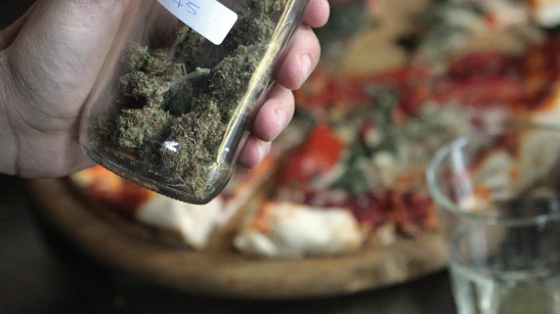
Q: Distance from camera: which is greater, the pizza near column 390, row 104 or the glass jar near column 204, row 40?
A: The pizza
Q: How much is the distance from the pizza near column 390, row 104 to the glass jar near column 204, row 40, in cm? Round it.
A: 29 cm
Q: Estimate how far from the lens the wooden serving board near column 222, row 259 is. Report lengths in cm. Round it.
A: 74 cm
